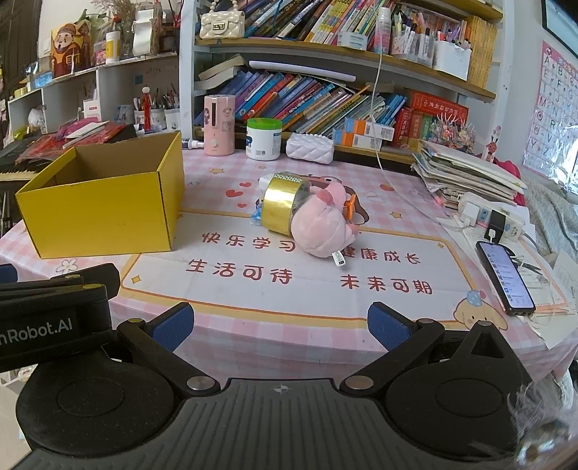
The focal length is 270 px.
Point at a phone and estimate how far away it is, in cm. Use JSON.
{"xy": [506, 277], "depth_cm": 33.5}
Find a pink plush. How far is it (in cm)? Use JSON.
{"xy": [320, 230], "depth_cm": 34.5}
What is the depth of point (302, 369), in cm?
27.7
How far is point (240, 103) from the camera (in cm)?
78.2
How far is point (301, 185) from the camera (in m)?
0.387
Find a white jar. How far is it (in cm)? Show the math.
Position in the image: (264, 139)
Edge pixels: (245, 138), (281, 140)
Size in the image = √((281 − 245)² + (140 − 138)²) = 36 px
Real size ≈ 9.4 cm
Depth = focal length × real size / size in the image = 270 × 9.4 / 36 = 70.5 cm
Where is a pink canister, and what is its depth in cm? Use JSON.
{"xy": [219, 125], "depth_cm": 66.3}
